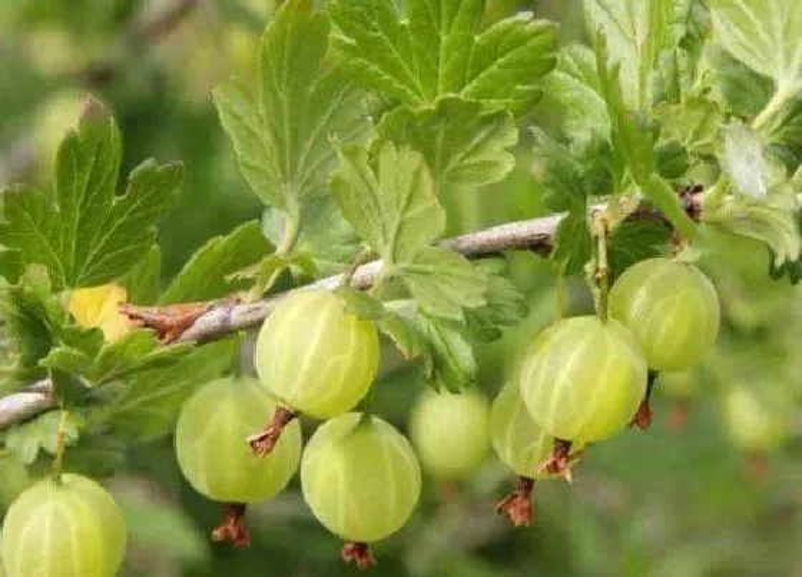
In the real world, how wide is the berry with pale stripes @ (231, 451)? 1.8 cm
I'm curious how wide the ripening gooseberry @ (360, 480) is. 1.7 cm
